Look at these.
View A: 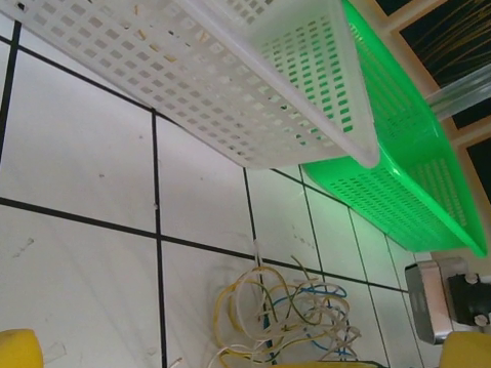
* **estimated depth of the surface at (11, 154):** 20.5 centimeters.
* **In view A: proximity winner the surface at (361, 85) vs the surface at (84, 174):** The surface at (84, 174).
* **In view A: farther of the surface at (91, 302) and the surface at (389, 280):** The surface at (389, 280).
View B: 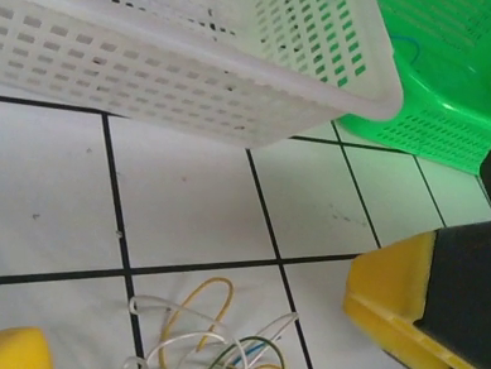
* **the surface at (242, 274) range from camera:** 29.9 centimeters.
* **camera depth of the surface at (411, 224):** 41.3 centimeters.
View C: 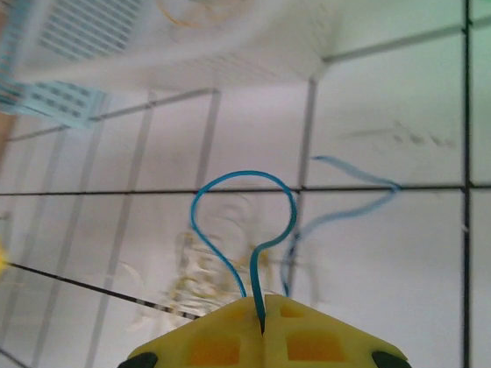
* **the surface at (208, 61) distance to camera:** 22.5 centimeters.
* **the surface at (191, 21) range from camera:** 37.7 centimeters.
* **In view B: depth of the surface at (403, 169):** 44.8 centimeters.
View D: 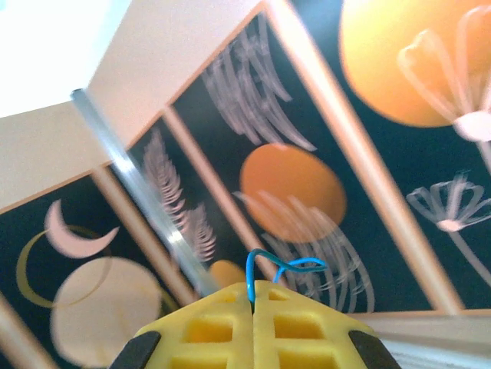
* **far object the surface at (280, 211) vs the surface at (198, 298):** The surface at (198, 298).
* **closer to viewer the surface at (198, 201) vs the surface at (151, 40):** The surface at (151, 40).
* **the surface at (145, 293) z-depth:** 81.9 centimeters.
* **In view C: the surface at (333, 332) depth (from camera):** 6.9 centimeters.
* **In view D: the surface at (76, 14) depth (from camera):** 62.8 centimeters.
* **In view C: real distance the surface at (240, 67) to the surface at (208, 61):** 2.1 centimeters.
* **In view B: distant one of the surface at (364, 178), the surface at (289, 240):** The surface at (364, 178).
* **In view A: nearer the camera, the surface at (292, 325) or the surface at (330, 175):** The surface at (292, 325).
